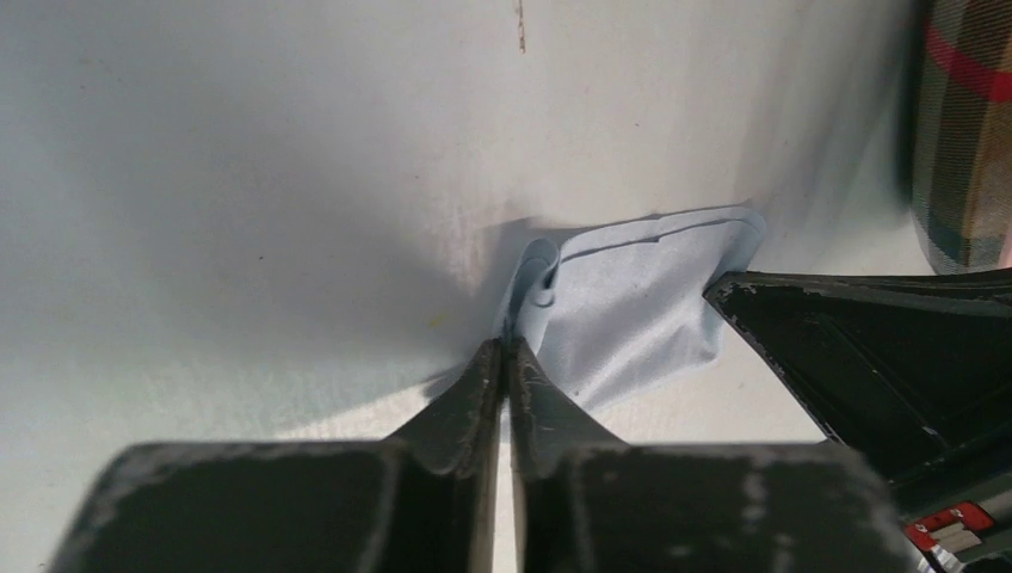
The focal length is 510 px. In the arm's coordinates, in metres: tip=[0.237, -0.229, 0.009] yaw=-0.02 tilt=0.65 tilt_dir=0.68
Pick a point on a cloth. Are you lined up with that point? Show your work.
Cloth: pixel (612, 316)
Where the gripper would land if it went straight down: (496, 343)
Offset right in the image ≈ 0.043 m
Offset up in the image ≈ -0.003 m
Image right, in the arm's axes = (cos(yaw), sin(yaw)) = (cos(-0.02), sin(-0.02)) = (1.000, -0.020)
Image up, in the arm's axes = (-sin(yaw), cos(yaw)) = (0.020, 1.000)
Move = offset right × image right + offset up × image up = 0.043 × (1.000, -0.020) + (-0.003) × (0.020, 1.000) = (0.043, -0.004) m
Goal = tip + move = (0.237, -0.229) + (0.043, -0.004) = (0.280, -0.233) m
Distance to move = √(0.043² + (-0.004)²) = 0.043 m
Lined up (within 0.02 m)? 0.043 ≥ 0.02, so no
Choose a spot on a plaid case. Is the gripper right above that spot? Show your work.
Plaid case: pixel (964, 106)
Where the gripper would land if it went straight down: (496, 343)
Offset right in the image ≈ 0.156 m
Offset up in the image ≈ 0.059 m
Image right, in the arm's axes = (cos(yaw), sin(yaw)) = (cos(-0.02), sin(-0.02)) = (1.000, -0.020)
Image up, in the arm's axes = (-sin(yaw), cos(yaw)) = (0.020, 1.000)
Move = offset right × image right + offset up × image up = 0.156 × (1.000, -0.020) + 0.059 × (0.020, 1.000) = (0.157, 0.056) m
Goal = tip + move = (0.237, -0.229) + (0.157, 0.056) = (0.394, -0.173) m
Distance to move = √(0.157² + 0.056²) = 0.167 m
Lined up (within 0.02 m)? 0.167 ≥ 0.02, so no
